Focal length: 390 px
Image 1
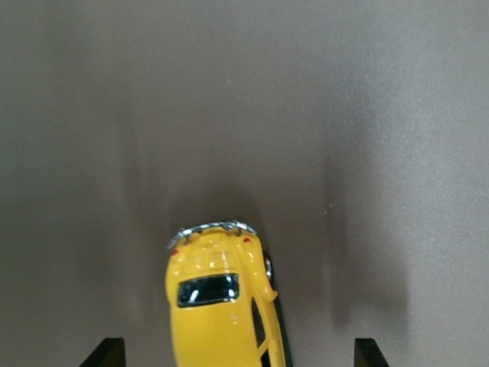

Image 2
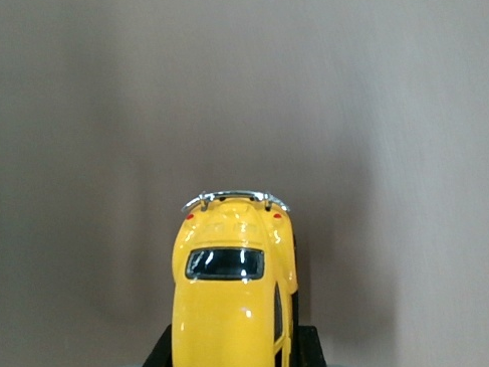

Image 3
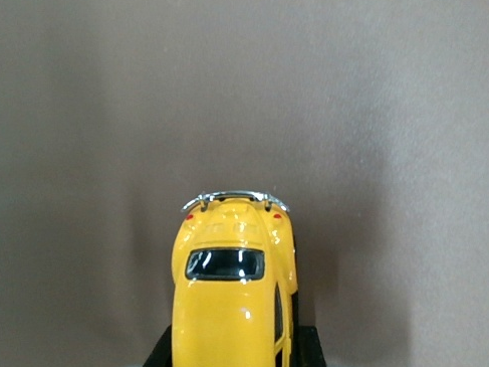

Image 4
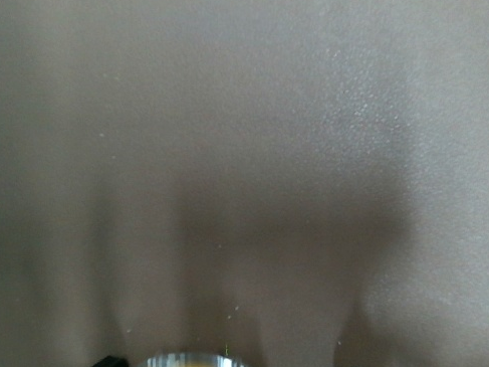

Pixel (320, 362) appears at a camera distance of 12.4 centimetres.
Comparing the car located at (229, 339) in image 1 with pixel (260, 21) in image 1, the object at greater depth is pixel (260, 21) in image 1.
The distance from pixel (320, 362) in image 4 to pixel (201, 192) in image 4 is 6.8 centimetres.
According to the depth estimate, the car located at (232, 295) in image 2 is 11.6 centimetres from the camera.
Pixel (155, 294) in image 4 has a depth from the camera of 13.2 centimetres.
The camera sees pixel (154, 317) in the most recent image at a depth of 13.2 centimetres.
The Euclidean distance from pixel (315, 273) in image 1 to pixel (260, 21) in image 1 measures 11.3 centimetres.
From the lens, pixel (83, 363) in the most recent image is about 13.7 centimetres away.
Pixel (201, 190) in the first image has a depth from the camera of 18.1 centimetres.
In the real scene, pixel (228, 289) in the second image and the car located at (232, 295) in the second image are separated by 0.2 centimetres, point to point.
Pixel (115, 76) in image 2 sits 17.1 centimetres from the camera.
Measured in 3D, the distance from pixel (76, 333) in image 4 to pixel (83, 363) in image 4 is 1.1 centimetres.
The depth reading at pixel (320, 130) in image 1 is 16.8 centimetres.
